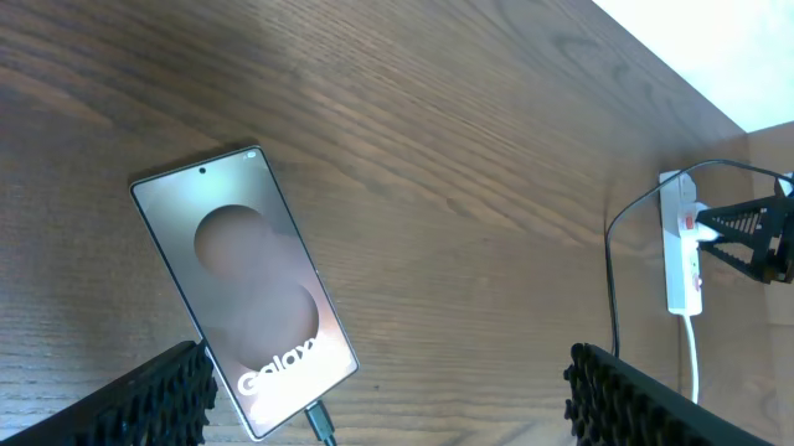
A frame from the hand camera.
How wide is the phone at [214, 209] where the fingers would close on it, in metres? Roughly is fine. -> 0.08 m
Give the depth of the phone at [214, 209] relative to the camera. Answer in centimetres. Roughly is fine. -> 24 cm
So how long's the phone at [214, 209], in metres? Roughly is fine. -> 0.16 m
